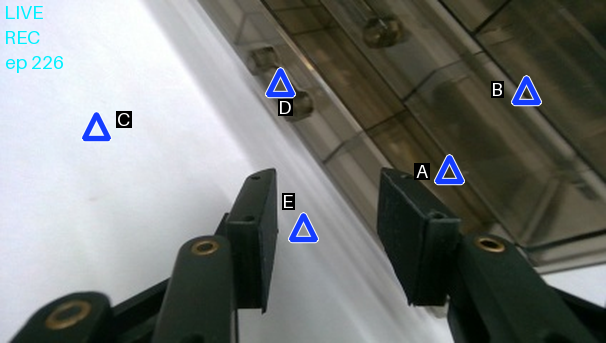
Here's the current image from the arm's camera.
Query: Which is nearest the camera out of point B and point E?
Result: Point B.
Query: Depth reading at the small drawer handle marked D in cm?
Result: Around 12.7 centimetres.
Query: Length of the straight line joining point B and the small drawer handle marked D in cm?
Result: Around 8.5 centimetres.
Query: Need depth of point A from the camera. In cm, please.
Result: Around 12.2 centimetres.
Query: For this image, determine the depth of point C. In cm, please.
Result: Around 10.8 centimetres.
